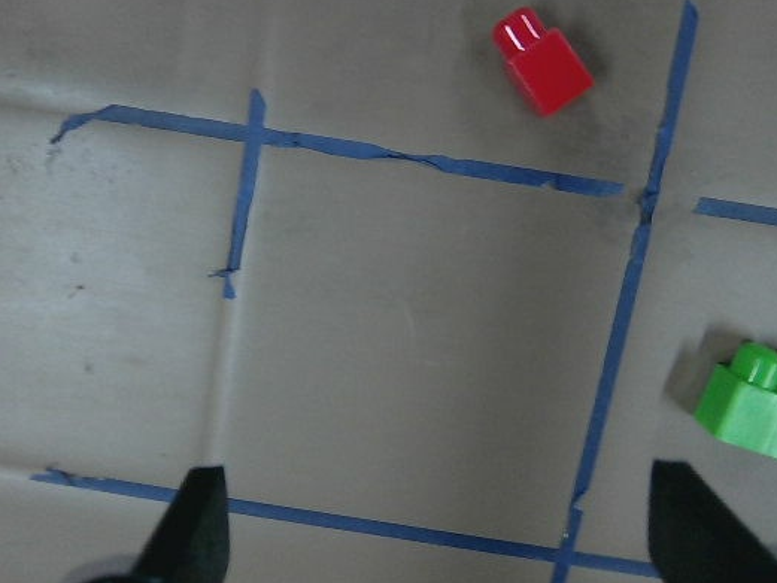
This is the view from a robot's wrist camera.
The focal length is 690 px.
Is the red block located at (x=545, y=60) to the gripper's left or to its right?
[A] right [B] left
[A]
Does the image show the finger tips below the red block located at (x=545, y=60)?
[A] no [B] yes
[B]
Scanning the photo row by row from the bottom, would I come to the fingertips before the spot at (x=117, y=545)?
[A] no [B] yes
[A]
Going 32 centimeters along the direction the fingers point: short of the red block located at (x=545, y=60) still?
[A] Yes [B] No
[B]
